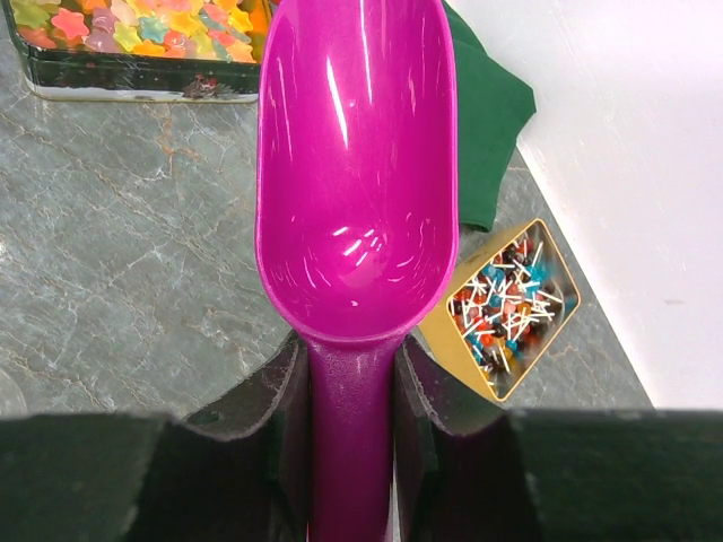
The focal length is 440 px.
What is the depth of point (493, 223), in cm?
47.8
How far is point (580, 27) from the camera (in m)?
0.476
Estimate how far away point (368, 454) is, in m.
0.118
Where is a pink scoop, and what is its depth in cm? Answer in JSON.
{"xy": [357, 206], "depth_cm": 14.2}
